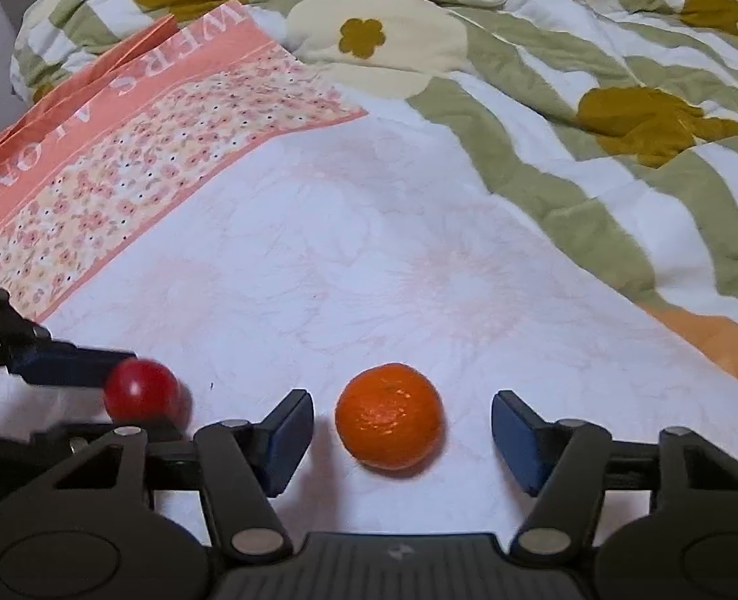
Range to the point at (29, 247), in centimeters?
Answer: 25.2 cm
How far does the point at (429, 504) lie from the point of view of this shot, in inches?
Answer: 6.3 in
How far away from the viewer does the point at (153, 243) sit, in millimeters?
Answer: 238 mm
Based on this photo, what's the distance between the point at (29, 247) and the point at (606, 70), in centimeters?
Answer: 63.9 cm
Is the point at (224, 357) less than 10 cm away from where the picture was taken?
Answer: nope
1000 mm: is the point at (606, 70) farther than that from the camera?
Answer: nope
